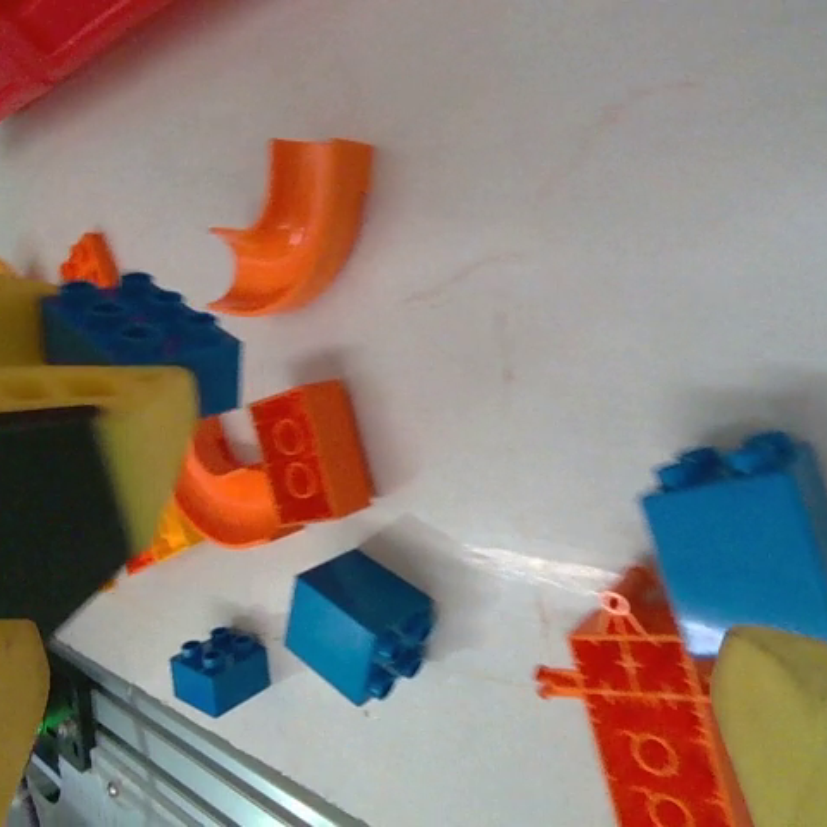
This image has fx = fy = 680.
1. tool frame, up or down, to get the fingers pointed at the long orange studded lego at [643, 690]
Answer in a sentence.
In the tool frame, pointing straight at the long orange studded lego at [643, 690] requires the gripper to move down.
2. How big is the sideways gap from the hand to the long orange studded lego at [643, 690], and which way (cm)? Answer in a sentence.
For the fingers to line up with the long orange studded lego at [643, 690], the hand should shift 6.7 cm right.
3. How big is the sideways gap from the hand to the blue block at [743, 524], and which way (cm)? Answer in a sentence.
For the fingers to line up with the blue block at [743, 524], the hand should shift 7.6 cm right.
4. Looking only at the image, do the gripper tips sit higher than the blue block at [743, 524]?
No.
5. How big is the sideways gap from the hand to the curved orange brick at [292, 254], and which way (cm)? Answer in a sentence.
For the fingers to line up with the curved orange brick at [292, 254], the hand should shift 3.1 cm left.
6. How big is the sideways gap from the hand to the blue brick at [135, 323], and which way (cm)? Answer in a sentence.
For the fingers to line up with the blue brick at [135, 323], the hand should shift 5.9 cm left.
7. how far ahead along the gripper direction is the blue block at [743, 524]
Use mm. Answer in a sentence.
Moving straight along its axis, the tool tip reaches the level of the blue block at [743, 524] after 47 mm.
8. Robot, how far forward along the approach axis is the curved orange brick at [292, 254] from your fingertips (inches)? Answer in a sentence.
The gripper's remaining advance to be level with the curved orange brick at [292, 254] is 6.8 in.
